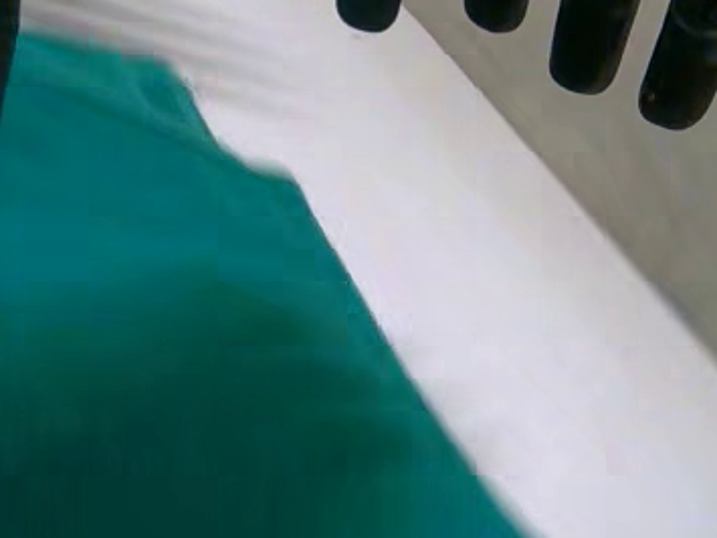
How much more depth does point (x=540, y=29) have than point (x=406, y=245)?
267 mm
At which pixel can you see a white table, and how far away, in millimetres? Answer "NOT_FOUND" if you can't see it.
(x=550, y=354), 426 mm
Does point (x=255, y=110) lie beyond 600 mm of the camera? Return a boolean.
false
